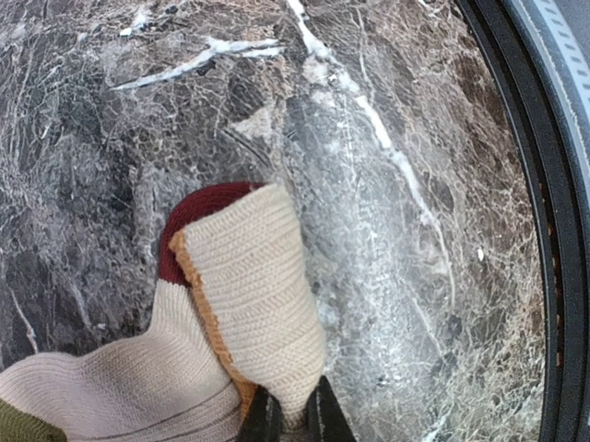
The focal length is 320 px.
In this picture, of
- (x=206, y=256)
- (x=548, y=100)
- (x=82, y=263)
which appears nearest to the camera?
(x=206, y=256)

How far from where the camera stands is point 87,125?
4.21 inches

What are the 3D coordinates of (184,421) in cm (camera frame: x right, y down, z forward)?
(-3.6, 6.9, 9.1)

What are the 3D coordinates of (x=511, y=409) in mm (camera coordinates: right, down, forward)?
(115, 96, 114)

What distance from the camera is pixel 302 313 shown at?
0.270 ft

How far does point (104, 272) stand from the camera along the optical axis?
10.3 centimetres

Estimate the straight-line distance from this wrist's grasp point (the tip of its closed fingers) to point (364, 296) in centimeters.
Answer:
4.2

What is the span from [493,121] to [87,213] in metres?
0.184

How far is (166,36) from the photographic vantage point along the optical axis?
0.114 metres

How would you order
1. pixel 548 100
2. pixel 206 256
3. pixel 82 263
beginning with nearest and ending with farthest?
1. pixel 206 256
2. pixel 82 263
3. pixel 548 100

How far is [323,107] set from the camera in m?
0.118

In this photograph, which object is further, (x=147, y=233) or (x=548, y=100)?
(x=548, y=100)

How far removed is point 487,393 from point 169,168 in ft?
0.559

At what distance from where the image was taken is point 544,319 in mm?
121

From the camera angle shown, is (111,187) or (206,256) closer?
(206,256)

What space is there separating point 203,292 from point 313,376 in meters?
0.038

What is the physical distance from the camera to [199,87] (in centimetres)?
11.3

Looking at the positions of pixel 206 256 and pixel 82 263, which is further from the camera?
pixel 82 263

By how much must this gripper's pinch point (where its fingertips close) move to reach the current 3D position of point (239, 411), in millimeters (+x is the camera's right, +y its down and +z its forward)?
(-19, 10, 1)

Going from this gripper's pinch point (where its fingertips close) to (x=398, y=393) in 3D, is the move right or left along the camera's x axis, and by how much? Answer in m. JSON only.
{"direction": "right", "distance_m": 0.042}

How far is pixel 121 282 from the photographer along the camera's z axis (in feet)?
0.339

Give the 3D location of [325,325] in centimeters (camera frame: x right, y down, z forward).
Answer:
(1.4, 3.7, 11.0)

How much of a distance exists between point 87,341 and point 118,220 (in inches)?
1.93

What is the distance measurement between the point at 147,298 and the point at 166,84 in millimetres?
83

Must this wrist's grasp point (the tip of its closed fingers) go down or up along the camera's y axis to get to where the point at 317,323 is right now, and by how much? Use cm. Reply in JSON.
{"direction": "up", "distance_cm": 2.5}

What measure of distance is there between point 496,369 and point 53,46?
0.263 m

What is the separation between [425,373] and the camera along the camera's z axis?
0.112 metres
